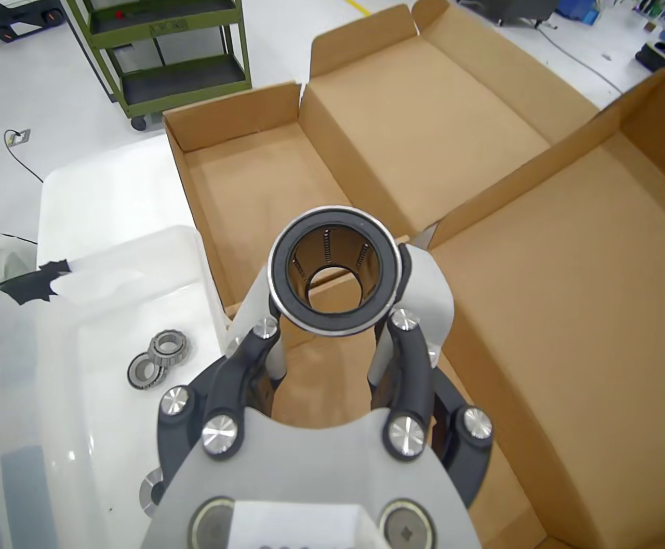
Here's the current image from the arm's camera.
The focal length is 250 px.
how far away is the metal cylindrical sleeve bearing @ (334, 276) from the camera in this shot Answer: 24.2 cm
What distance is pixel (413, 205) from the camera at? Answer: 27.6 cm
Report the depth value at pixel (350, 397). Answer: 25.4 cm
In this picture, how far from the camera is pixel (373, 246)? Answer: 9.3 cm
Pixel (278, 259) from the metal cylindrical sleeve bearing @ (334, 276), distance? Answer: 15.3 cm
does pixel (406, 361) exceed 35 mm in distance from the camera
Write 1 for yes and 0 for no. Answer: 1
